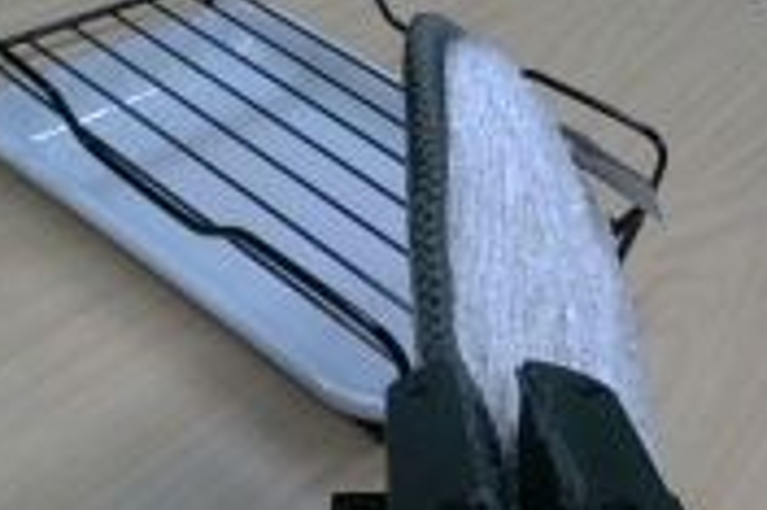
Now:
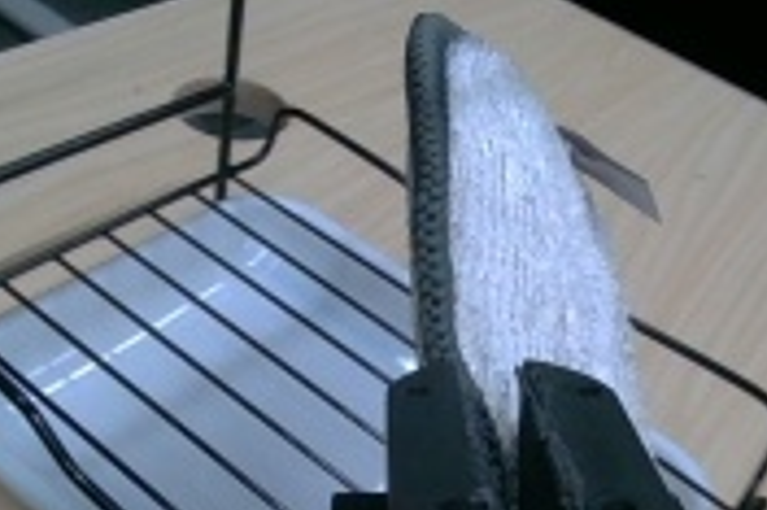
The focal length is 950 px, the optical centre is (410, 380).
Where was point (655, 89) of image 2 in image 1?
out of view
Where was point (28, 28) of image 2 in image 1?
out of view
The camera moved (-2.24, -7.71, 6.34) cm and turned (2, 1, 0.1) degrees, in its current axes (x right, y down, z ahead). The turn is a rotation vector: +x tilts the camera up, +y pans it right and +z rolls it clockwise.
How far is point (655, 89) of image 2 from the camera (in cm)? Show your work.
Same point in image 1: out of view, so can't triangulate
Estimated depth ≈ 49.9 cm
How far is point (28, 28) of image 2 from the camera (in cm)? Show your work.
Same point in image 1: out of view, so can't triangulate
Estimated depth ≈ 169.1 cm
